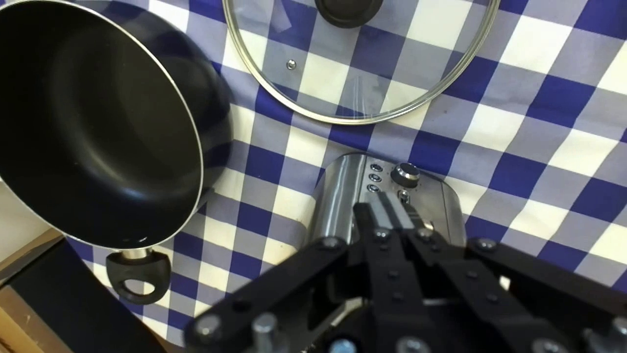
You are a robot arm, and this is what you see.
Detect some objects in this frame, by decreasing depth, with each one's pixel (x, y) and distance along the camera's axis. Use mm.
1. black cardboard box: [51, 302]; 723 mm
2. black cooking pot: [115, 128]; 450 mm
3. glass pot lid: [341, 62]; 365 mm
4. silver toaster: [348, 181]; 346 mm

